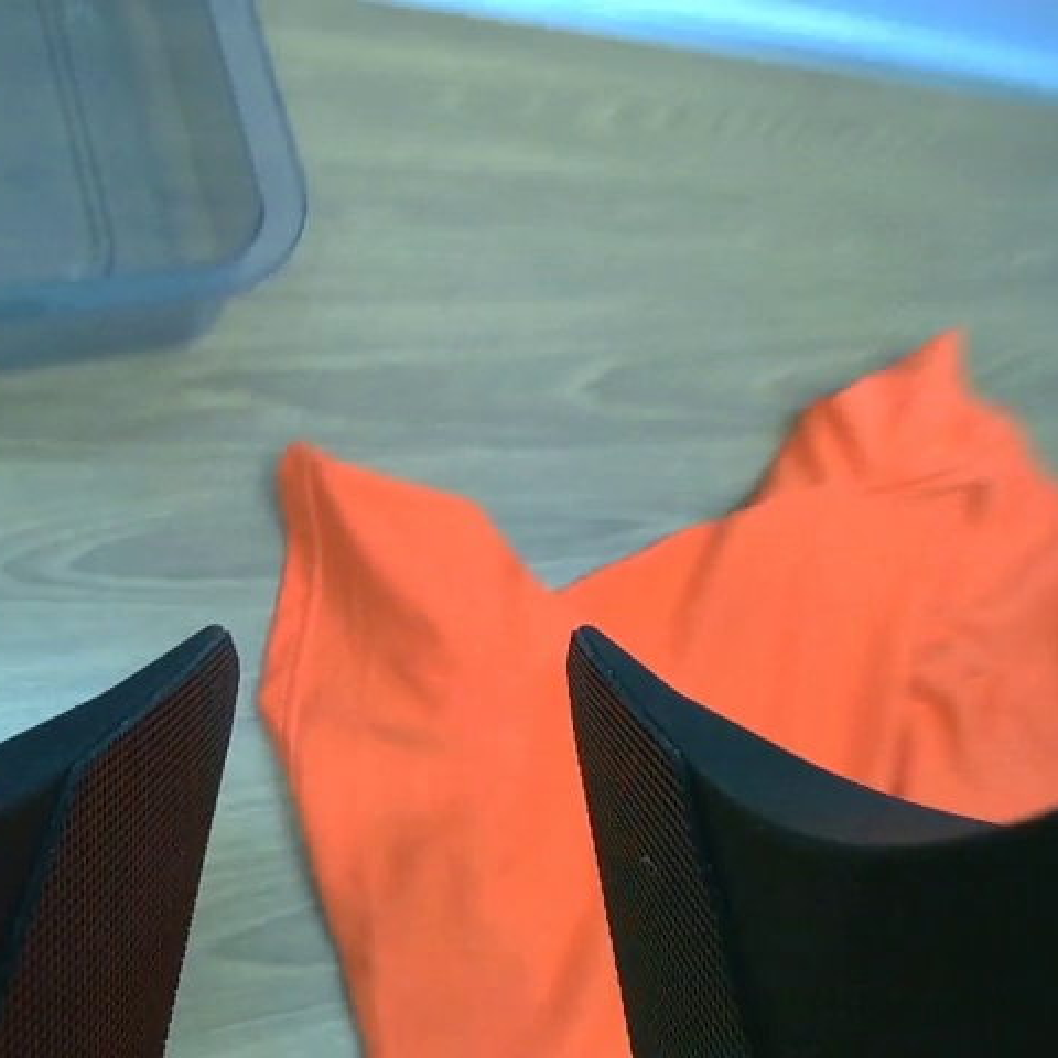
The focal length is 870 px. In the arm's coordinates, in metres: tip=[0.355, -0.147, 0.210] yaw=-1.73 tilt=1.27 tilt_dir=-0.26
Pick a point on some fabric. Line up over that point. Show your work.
Fabric: at (909, 616)
Spot straight below the gripper: (260, 763)
Gap right in the image ≈ 0.320 m
Gap up in the image ≈ 0.080 m
Image right, in the arm's axes = (cos(yaw), sin(yaw)) = (cos(-1.73), sin(-1.73)) = (-0.159, -0.987)
Image up, in the arm's axes = (-sin(yaw), cos(yaw)) = (0.987, -0.159)
Move = gap right · image right + gap up · image up = 0.320 · (-0.159, -0.987) + 0.080 · (0.987, -0.159) = (0.028, -0.329) m
Target = tip + move = (0.355, -0.147) + (0.028, -0.329) = (0.383, -0.476) m
Length of the move = √(0.028² + (-0.329)²) = 0.330 m
Lined up already (within 0.02 m)? 0.330 ≥ 0.02, so no
